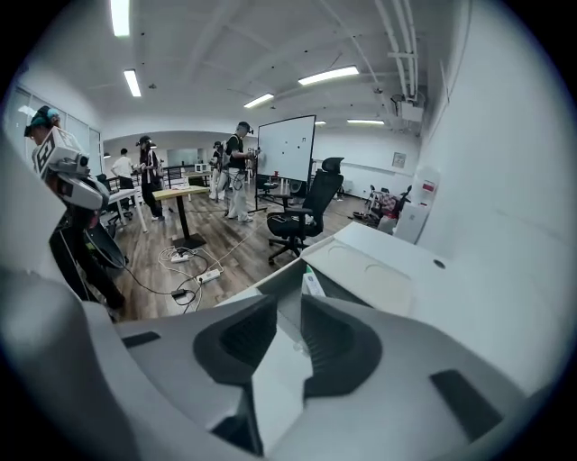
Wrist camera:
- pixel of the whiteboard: (287,148)
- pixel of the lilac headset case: not in this picture
